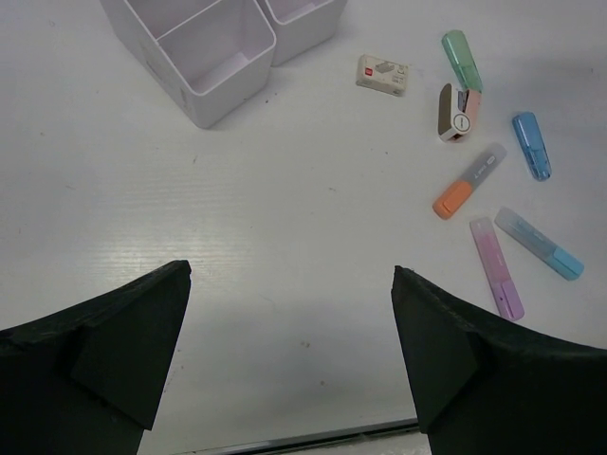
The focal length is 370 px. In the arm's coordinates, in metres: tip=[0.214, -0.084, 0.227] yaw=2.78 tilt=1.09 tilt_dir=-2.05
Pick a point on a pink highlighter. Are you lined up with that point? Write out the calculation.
Pink highlighter: pixel (506, 298)
Where the gripper would land if lowered vertically: (249, 290)
Gap right in the image ≈ 0.277 m
Gap up in the image ≈ -0.006 m
Image right, in the arm's axes = (cos(yaw), sin(yaw)) = (cos(2.78), sin(2.78)) = (-0.935, 0.354)
Image up, in the arm's axes = (-sin(yaw), cos(yaw)) = (-0.354, -0.935)
Move = gap right × image right + gap up × image up = 0.277 × (-0.935, 0.354) + (-0.006) × (-0.354, -0.935) = (-0.257, 0.104) m
New position = tip + move = (0.214, -0.084) + (-0.257, 0.104) = (-0.043, 0.020) m
Distance to move = √((-0.257)² + 0.104²) = 0.277 m
Lined up (within 0.02 m)? 0.277 ≥ 0.02, so no
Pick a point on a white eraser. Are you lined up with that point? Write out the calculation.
White eraser: pixel (380, 75)
Where the gripper would land if lowered vertically: (249, 290)
Gap right in the image ≈ 0.134 m
Gap up in the image ≈ 0.234 m
Image right, in the arm's axes = (cos(yaw), sin(yaw)) = (cos(2.78), sin(2.78)) = (-0.935, 0.354)
Image up, in the arm's axes = (-sin(yaw), cos(yaw)) = (-0.354, -0.935)
Move = gap right × image right + gap up × image up = 0.134 × (-0.935, 0.354) + 0.234 × (-0.354, -0.935) = (-0.208, -0.171) m
New position = tip + move = (0.214, -0.084) + (-0.208, -0.171) = (0.006, -0.255) m
Distance to move = √((-0.208)² + (-0.171)²) = 0.269 m
Lined up (within 0.02 m)? 0.269 ≥ 0.02, so no
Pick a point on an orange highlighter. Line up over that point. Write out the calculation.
Orange highlighter: pixel (448, 204)
Where the gripper would land if lowered vertically: (249, 290)
Gap right in the image ≈ 0.208 m
Gap up in the image ≈ 0.094 m
Image right, in the arm's axes = (cos(yaw), sin(yaw)) = (cos(2.78), sin(2.78)) = (-0.935, 0.354)
Image up, in the arm's axes = (-sin(yaw), cos(yaw)) = (-0.354, -0.935)
Move = gap right × image right + gap up × image up = 0.208 × (-0.935, 0.354) + 0.094 × (-0.354, -0.935) = (-0.228, -0.014) m
New position = tip + move = (0.214, -0.084) + (-0.228, -0.014) = (-0.014, -0.098) m
Distance to move = √((-0.228)² + (-0.014)²) = 0.228 m
Lined up already (within 0.02 m)? 0.228 ≥ 0.02, so no
